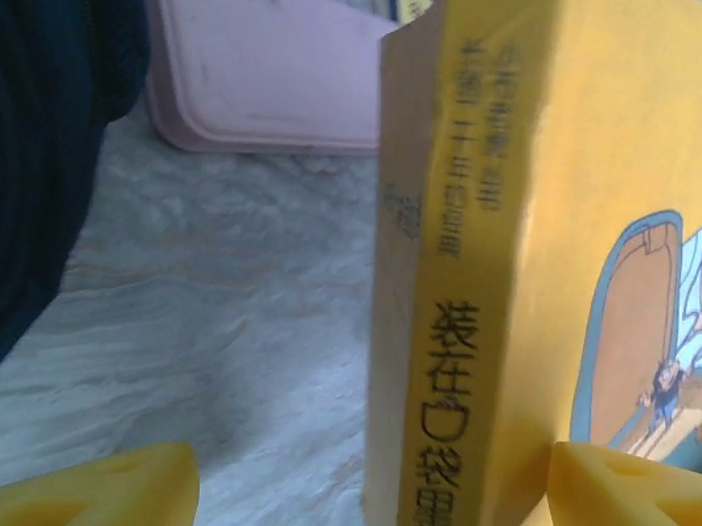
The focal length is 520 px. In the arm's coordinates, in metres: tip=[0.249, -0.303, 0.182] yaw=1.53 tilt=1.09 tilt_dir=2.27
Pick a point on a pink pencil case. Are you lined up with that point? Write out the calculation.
Pink pencil case: pixel (266, 66)
Going straight down, the gripper lands at: (3, 418)
Error right in the image ≈ 0.088 m
Error up in the image ≈ 0.172 m
Image right, in the arm's axes = (cos(yaw), sin(yaw)) = (cos(1.53), sin(1.53)) = (0.041, 0.999)
Image up, in the arm's axes = (-sin(yaw), cos(yaw)) = (-0.999, 0.041)
Move = error right * image right + error up * image up = 0.088 * (0.041, 0.999) + 0.172 * (-0.999, 0.041) = (-0.168, 0.095) m
Goal = tip + move = (0.249, -0.303) + (-0.168, 0.095) = (0.081, -0.208) m
Distance to move = sqrt((-0.168)^2 + 0.095^2) = 0.193 m
Lined up (within 0.02 m)? 0.193 >= 0.02, so no
